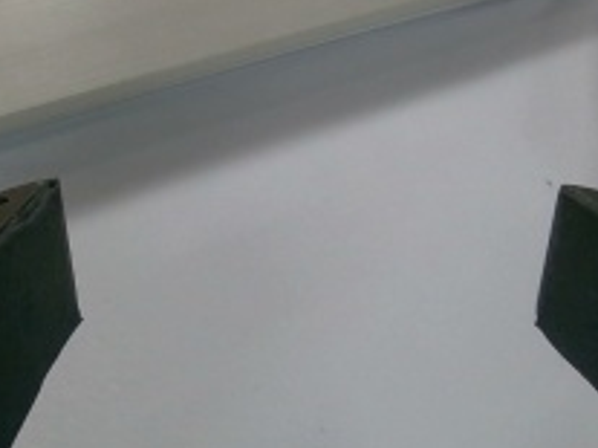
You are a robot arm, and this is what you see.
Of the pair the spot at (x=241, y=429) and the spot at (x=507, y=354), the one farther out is the spot at (x=507, y=354).
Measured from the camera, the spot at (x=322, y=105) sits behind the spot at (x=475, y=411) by 2.3 inches.
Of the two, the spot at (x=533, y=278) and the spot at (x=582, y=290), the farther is the spot at (x=533, y=278).
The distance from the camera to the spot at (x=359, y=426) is 8.6 inches.
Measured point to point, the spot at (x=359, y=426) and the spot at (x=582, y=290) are 5.2 inches apart.
